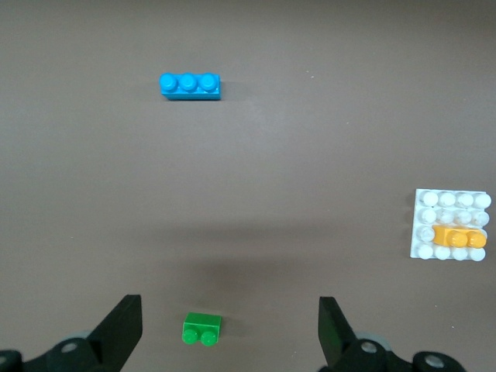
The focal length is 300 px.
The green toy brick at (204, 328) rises 62 mm from the tabletop.
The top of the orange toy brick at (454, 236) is 57 mm above the tabletop.
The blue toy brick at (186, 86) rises 56 mm from the tabletop.
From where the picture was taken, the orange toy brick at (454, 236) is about 497 mm away.
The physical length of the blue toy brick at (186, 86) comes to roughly 94 mm.
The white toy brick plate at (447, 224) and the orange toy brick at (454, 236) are 38 mm apart.
